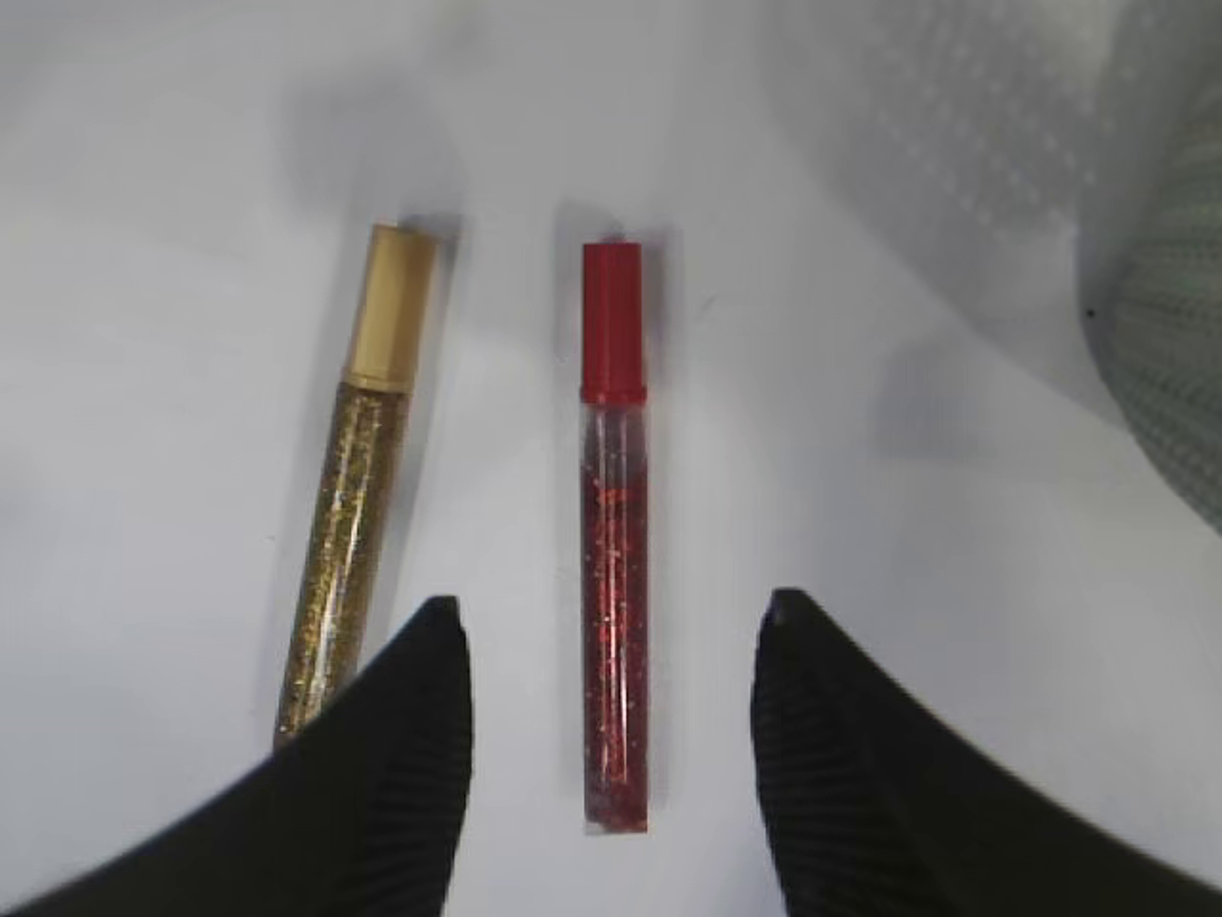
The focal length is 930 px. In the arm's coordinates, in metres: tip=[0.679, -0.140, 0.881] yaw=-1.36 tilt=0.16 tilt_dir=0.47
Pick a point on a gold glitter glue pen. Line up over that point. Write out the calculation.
Gold glitter glue pen: at (379, 373)
Going straight down, the gripper lands at: (613, 454)
Offset right in the image ≈ -0.048 m
Offset up in the image ≈ 0.016 m
Image right, in the arm's axes = (cos(yaw), sin(yaw)) = (cos(-1.36), sin(-1.36)) = (0.209, -0.978)
Image up, in the arm's axes = (-sin(yaw), cos(yaw)) = (0.978, 0.209)
Move = offset right × image right + offset up × image up = -0.048 × (0.209, -0.978) + 0.016 × (0.978, 0.209) = (0.006, 0.050) m
Target = tip + move = (0.679, -0.140) + (0.006, 0.050) = (0.685, -0.090) m
Length of the move = √(0.006² + 0.050²) = 0.050 m
Already lined up (within 0.02 m)? 0.050 ≥ 0.02, so no
